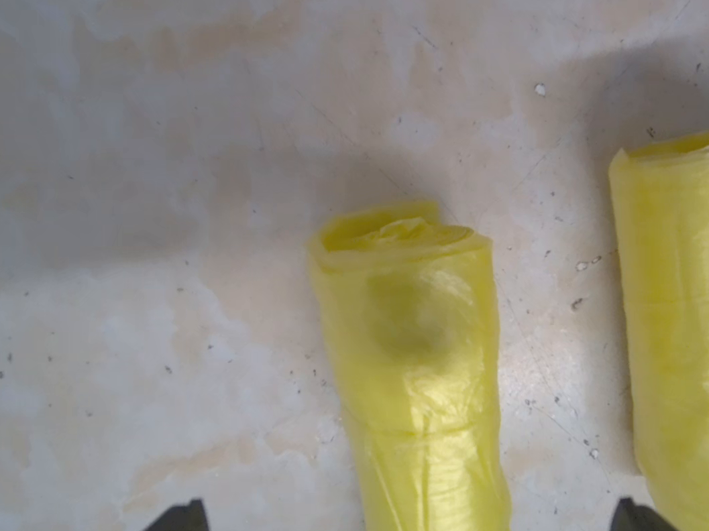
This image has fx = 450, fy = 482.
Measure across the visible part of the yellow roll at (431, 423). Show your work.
Actual size: about 4.8 cm
Edge pixels: (347, 432), (500, 417)
Apparent size = sqrt((500 - 347)^2 + (432 - 417)^2) = 154 px
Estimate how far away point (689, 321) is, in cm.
13.6
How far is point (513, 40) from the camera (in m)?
0.154
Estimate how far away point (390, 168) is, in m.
0.160
